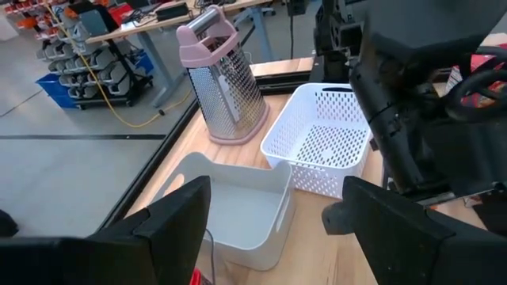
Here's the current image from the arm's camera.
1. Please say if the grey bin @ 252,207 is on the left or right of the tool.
Left.
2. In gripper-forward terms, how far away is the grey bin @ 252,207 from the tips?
Around 26.5 centimeters.
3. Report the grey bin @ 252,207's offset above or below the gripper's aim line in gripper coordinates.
Down by 18.5 centimeters.
